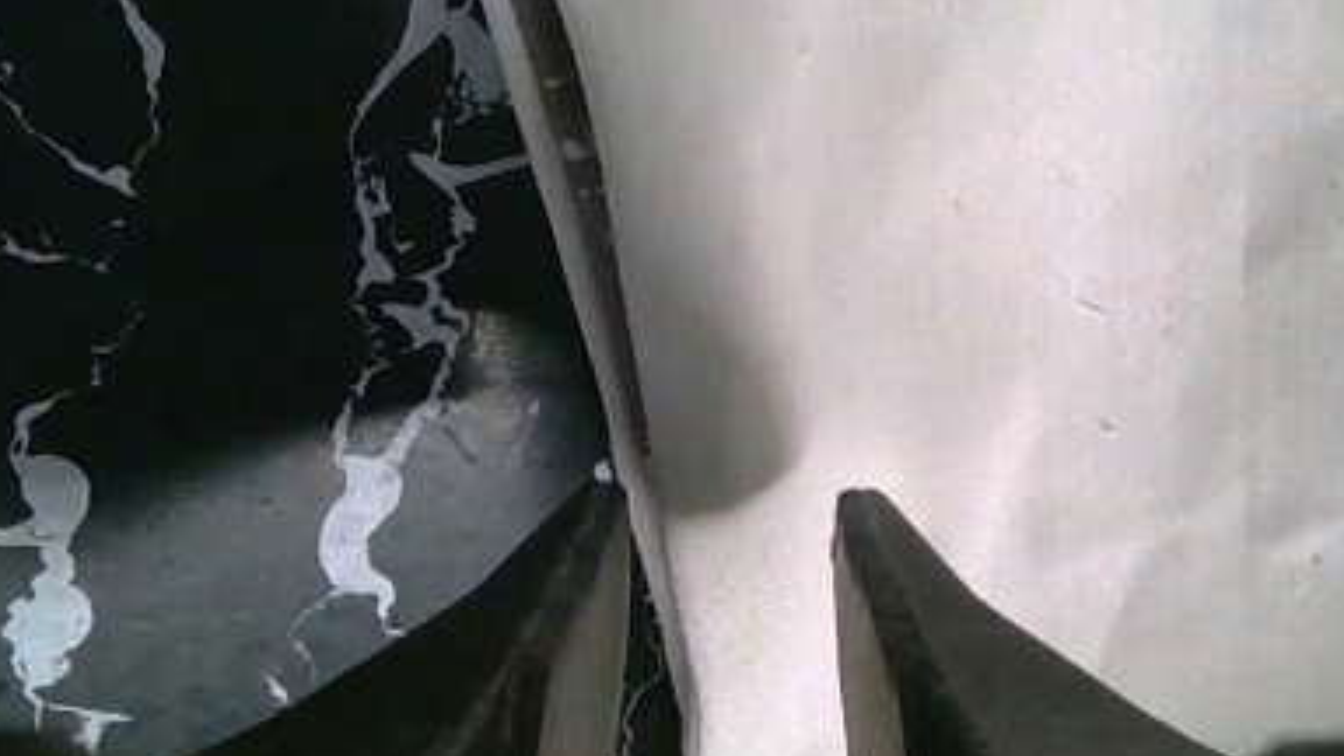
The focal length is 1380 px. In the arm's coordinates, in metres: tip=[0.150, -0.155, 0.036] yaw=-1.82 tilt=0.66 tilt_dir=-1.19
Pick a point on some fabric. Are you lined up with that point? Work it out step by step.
Fabric: pixel (1202, 103)
Where the gripper would land if lowered straight down: (677, 463)
Offset right in the image ≈ 0.065 m
Offset up in the image ≈ 0.035 m
Image right, in the arm's axes = (cos(yaw), sin(yaw)) = (cos(-1.82), sin(-1.82)) = (-0.247, -0.969)
Image up, in the arm's axes = (-sin(yaw), cos(yaw)) = (0.969, -0.247)
Move = offset right × image right + offset up × image up = 0.065 × (-0.247, -0.969) + 0.035 × (0.969, -0.247) = (0.018, -0.072) m
New position = tip + move = (0.150, -0.155) + (0.018, -0.072) = (0.168, -0.227) m
Distance to move = √(0.018² + (-0.072)²) = 0.074 m
Lined up (within 0.02 m)? 0.074 ≥ 0.02, so no
